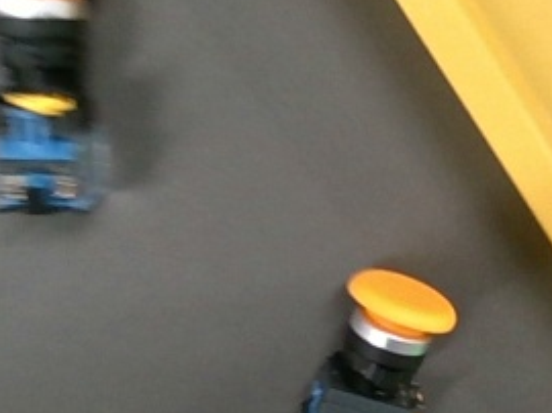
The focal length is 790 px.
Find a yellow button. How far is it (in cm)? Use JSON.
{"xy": [399, 303], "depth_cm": 26.4}
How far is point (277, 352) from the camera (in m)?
0.295
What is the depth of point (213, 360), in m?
0.296
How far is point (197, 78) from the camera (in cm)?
26.3
